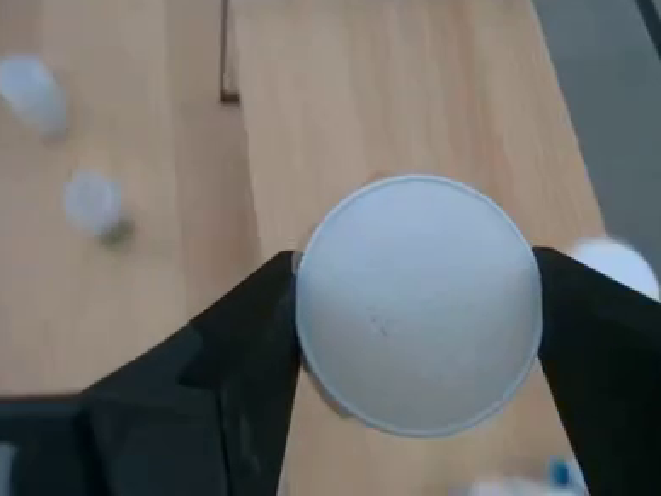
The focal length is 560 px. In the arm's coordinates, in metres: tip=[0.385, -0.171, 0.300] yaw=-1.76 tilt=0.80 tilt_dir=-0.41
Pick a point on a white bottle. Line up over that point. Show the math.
White bottle: pixel (28, 87)
Spot straight below the gripper: (417, 287)
Error right in the image ≈ -0.180 m
Error up in the image ≈ 0.177 m
Image right, in the arm's axes = (cos(yaw), sin(yaw)) = (cos(-1.76), sin(-1.76)) = (-0.188, -0.982)
Image up, in the arm's axes = (-sin(yaw), cos(yaw)) = (0.982, -0.188)
Move = error right × image right + error up × image up = -0.180 × (-0.188, -0.982) + 0.177 × (0.982, -0.188) = (0.208, 0.143) m
Target = tip + move = (0.385, -0.171) + (0.208, 0.143) = (0.593, -0.028) m
Distance to move = √(0.208² + 0.143²) = 0.252 m
Lined up to begin with (within 0.02 m)? 0.252 ≥ 0.02, so no
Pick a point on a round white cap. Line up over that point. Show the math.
Round white cap: pixel (602, 254)
Spot straight below the gripper: (417, 287)
Error right in the image ≈ 0.111 m
Error up in the image ≈ 0.044 m
Image right, in the arm's axes = (cos(yaw), sin(yaw)) = (cos(-1.76), sin(-1.76)) = (-0.188, -0.982)
Image up, in the arm's axes = (-sin(yaw), cos(yaw)) = (0.982, -0.188)
Move = error right × image right + error up × image up = 0.111 × (-0.188, -0.982) + 0.044 × (0.982, -0.188) = (0.022, -0.117) m
Target = tip + move = (0.385, -0.171) + (0.022, -0.117) = (0.407, -0.288) m
Distance to move = √(0.022² + (-0.117)²) = 0.119 m
Lined up to begin with (within 0.02 m)? 0.119 ≥ 0.02, so no
